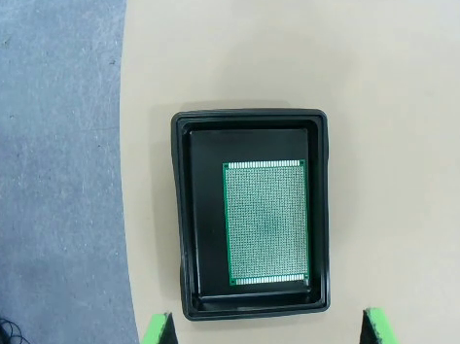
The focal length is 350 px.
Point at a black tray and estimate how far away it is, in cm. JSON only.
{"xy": [208, 139], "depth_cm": 32.4}
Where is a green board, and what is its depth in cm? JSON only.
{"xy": [265, 194], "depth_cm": 33.6}
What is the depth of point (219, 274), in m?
0.337
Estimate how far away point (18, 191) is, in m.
1.089
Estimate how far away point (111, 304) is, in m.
1.178
